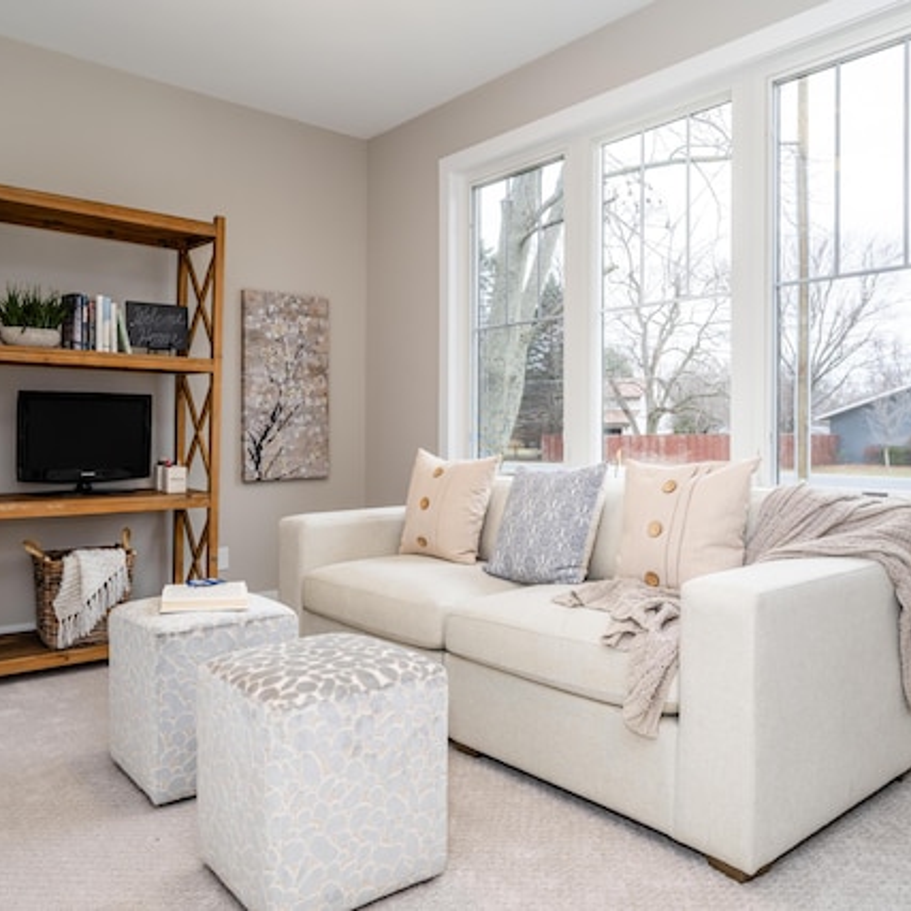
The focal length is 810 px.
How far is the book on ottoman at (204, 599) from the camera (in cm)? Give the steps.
Edges: (160, 598), (248, 595)
Physical size ≈ 26.1 cm
Size in pixels = √((248 - 160)² + (598 - 595)²) = 88 px
Depth = focal length · physical size / size in pixels = 810 · 26.1 / 88 = 240.2 cm
